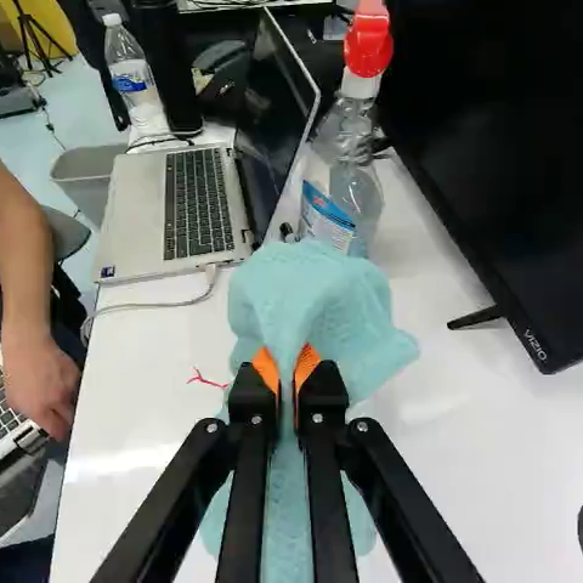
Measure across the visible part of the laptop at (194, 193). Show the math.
Real size ~ 34.6 cm
Opposite edges: (110, 280), (310, 76)
Apparent size = sqrt((310 - 110)**2 + (280 - 76)**2) = 286 px
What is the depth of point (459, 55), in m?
0.34
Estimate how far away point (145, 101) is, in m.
0.55
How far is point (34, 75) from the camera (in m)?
2.74
